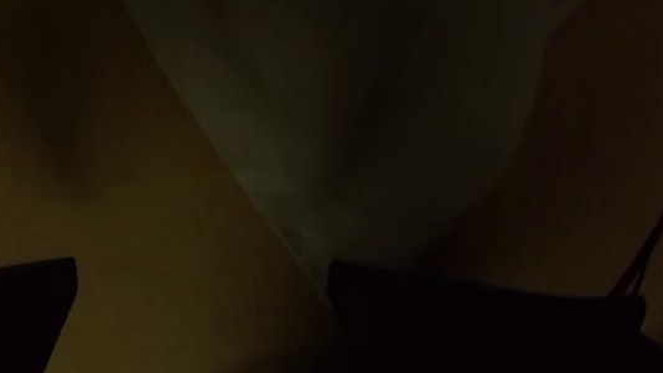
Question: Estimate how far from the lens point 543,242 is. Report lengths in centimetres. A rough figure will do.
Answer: The camera is 20 cm from point 543,242.

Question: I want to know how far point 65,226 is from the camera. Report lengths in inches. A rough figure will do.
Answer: Looks like 5 in.

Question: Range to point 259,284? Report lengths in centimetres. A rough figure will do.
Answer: 15 cm.

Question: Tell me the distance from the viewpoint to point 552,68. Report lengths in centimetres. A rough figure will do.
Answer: I'd estimate 18 cm.

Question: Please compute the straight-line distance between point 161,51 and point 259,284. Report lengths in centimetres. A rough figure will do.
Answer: 9 cm or so.

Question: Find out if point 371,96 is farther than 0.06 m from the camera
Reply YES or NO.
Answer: YES.

